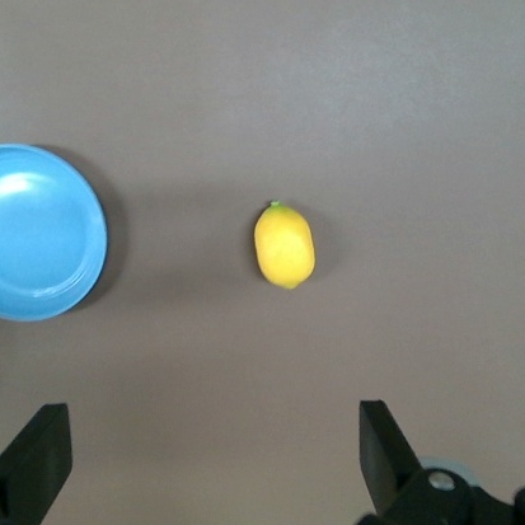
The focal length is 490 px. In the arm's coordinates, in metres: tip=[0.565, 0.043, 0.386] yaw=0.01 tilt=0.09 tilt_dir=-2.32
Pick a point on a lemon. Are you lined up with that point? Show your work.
Lemon: pixel (286, 258)
Spot straight below the gripper: (257, 223)
Error right in the picture ~ 0.031 m
Error up in the picture ~ -0.032 m
Picture right, in the arm's axes = (cos(yaw), sin(yaw)) = (cos(0.01), sin(0.01)) = (1.000, 0.010)
Picture up, in the arm's axes = (-sin(yaw), cos(yaw)) = (-0.010, 1.000)
Move = error right * picture right + error up * picture up = 0.031 * (1.000, 0.010) + (-0.032) * (-0.010, 1.000) = (0.031, -0.032) m
Target = tip + move = (0.565, 0.043) + (0.031, -0.032) = (0.596, 0.011) m
Distance to move = sqrt(0.031**2 + (-0.032)**2) = 0.045 m
Lined up (within 0.02 m)? 0.045 >= 0.02, so no
